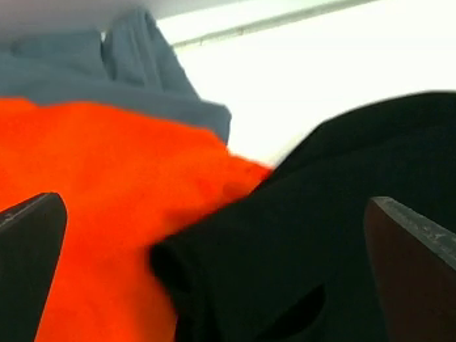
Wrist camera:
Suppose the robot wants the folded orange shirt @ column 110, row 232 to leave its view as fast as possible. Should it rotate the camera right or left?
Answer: right
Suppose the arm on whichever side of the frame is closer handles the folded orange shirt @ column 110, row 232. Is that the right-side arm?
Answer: no
